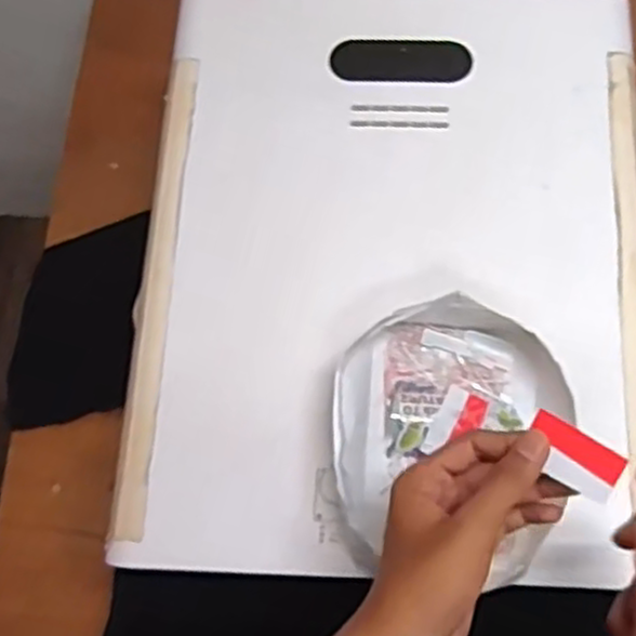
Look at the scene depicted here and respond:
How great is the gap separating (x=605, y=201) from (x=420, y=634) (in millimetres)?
381

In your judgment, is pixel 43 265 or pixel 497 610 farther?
pixel 43 265

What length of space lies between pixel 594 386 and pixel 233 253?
11.72 inches

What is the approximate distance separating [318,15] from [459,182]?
0.663 ft

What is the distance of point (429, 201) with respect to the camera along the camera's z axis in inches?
25.06

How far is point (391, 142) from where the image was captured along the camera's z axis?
657mm

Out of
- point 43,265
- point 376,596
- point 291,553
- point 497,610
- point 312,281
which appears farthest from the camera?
point 43,265

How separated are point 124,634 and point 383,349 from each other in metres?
0.33

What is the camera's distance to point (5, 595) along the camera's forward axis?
0.72m

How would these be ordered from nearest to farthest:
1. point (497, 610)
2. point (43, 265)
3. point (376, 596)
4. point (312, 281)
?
point (376, 596) < point (312, 281) < point (497, 610) < point (43, 265)

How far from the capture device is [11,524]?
73.9cm

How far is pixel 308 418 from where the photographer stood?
59.7 centimetres

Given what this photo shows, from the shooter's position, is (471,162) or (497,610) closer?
(471,162)

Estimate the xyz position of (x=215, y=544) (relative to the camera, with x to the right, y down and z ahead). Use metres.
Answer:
(-0.072, 0.161, 0.576)

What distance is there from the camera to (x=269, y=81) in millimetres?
684

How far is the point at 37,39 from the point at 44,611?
148.4cm

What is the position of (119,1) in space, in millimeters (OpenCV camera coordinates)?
(-235, -378, 943)

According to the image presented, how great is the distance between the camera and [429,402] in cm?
57.0

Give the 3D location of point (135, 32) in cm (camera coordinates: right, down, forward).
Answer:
(-20.9, -33.0, 91.4)

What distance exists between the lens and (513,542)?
0.55 metres

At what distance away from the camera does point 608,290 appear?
602 millimetres

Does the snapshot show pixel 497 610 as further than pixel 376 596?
Yes

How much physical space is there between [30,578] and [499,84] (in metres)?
0.60
